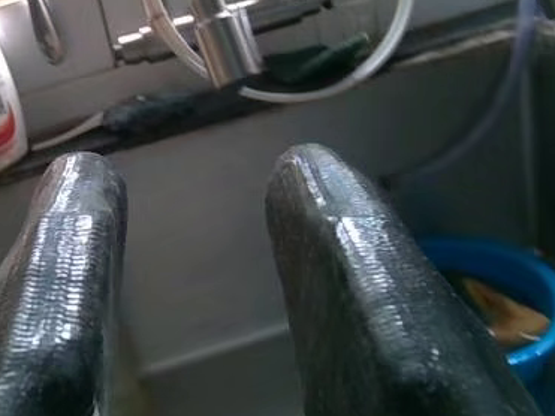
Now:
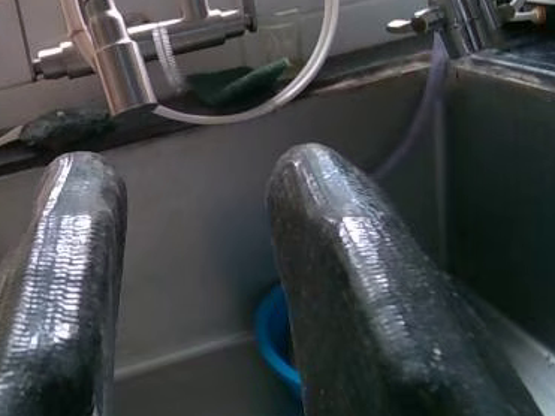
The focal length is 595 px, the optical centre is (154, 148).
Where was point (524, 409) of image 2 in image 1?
on the gripper
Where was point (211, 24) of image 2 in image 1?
[288, 3]
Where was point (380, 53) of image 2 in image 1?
[462, 24]
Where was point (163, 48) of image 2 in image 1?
[243, 28]
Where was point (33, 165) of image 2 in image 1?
[117, 149]
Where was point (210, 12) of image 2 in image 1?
out of view
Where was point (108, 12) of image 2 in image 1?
out of view
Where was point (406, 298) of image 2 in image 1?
on the gripper
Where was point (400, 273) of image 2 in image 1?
on the gripper
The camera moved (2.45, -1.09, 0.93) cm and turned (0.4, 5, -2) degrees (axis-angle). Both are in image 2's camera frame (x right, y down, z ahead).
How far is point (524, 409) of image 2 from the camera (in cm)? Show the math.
Match in image 1: it moves with the camera, so can't triangulate
Estimated depth ≈ 5.4 cm
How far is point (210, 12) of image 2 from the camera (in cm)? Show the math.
Match in image 1: out of view, so can't triangulate
Estimated depth ≈ 48.3 cm
